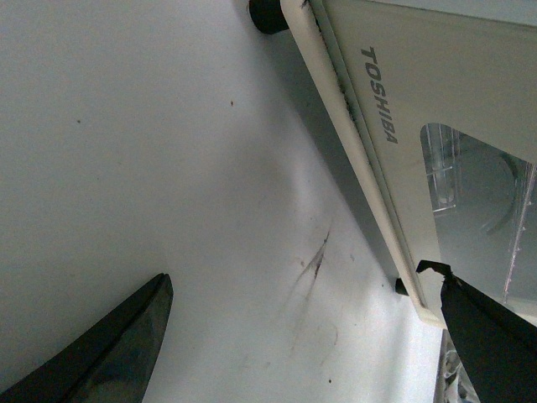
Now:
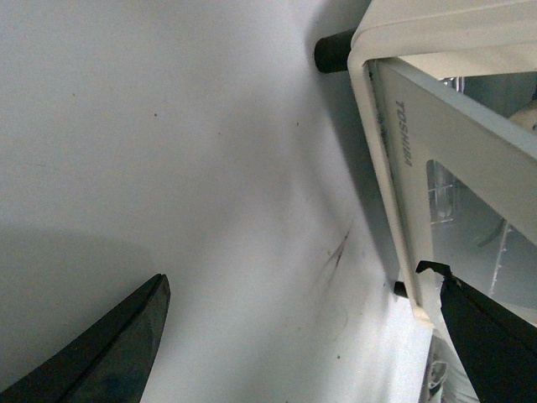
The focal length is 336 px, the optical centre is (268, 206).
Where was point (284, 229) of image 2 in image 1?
[229, 244]
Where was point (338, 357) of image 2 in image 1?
[330, 381]
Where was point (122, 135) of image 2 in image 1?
out of view
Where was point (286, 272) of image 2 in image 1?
[238, 299]
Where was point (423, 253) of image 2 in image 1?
[420, 251]
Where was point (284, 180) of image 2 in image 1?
[221, 180]
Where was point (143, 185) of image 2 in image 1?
out of view
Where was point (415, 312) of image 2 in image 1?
[420, 313]
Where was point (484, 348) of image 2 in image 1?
on the gripper
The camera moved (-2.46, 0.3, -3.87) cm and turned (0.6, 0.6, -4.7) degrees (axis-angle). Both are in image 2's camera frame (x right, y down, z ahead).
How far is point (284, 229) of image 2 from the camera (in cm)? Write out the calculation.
Match in image 1: (229, 244)
Lens distortion: small
With the camera's turn undone = (229, 244) rotated by (-0.6, -0.6, 4.7) degrees = (222, 244)
Parallax in x = 222 − 284 = -62 px
Pixels from centre = 222 − 268 = -46 px
Depth = (focal length × move right − pixels from centre × move ahead) / parallax = (336 × (-2.46) − (-46) × (-3.87)) / (-62) = (-826.56 − 178.02) / (-62) = -1004.58 / (-62) = 16.2 cm
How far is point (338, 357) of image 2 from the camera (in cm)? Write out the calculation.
Match in image 1: (330, 381)
Lens distortion: small
With the camera's turn undone = (330, 381) rotated by (-0.6, -0.6, 4.7) degrees = (312, 390)
Parallax in y = 390 − 357 = 33 px
Pixels from centre = 390 − 206 = 184 px
Depth = (focal length × move down − pixels from centre × move ahead) / parallax = (336 × 0.3 − 184 × (-3.87)) / 33 = (100.8 − (-712.08)) / 33 = 812.88 / 33 = 24.6 cm
